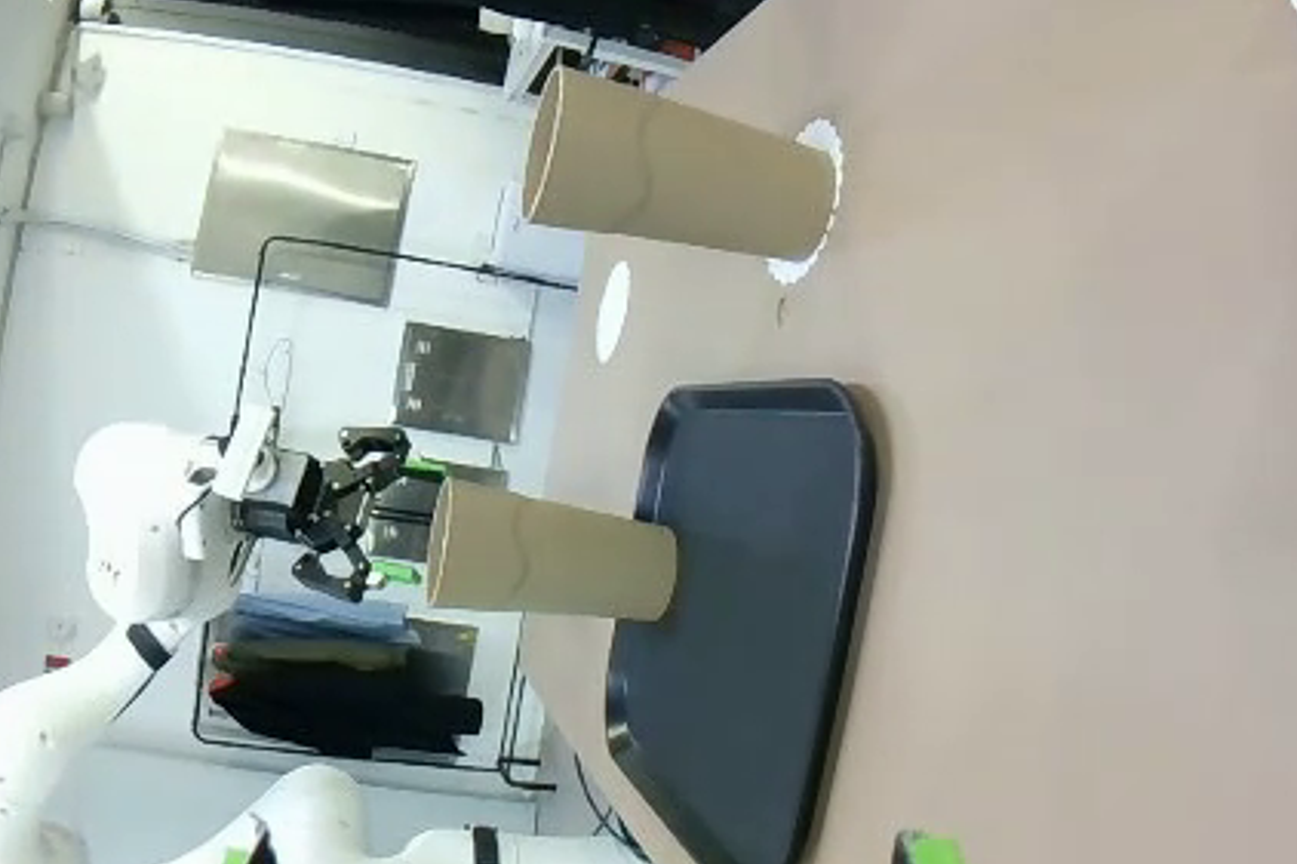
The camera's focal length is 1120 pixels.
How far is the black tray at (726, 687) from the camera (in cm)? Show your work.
Real size ≈ 26.2 cm
Opposite edges: (693, 854), (779, 382)
Apparent size = sqrt((779 - 693)^2 + (854 - 382)^2) = 480 px
Distance from the camera = focal length * real size / apparent size = 1120 * 26.2 / 480 = 61.1 cm
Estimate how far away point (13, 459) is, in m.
4.111
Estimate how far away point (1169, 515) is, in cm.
30.3
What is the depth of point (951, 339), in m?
0.437
